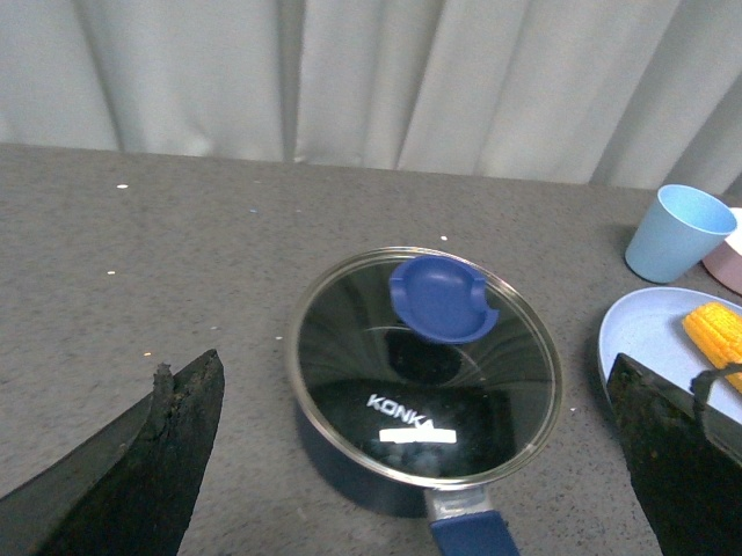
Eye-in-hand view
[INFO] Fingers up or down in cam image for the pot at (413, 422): down
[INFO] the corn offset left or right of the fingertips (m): 0.287 to the right
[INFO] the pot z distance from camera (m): 0.242
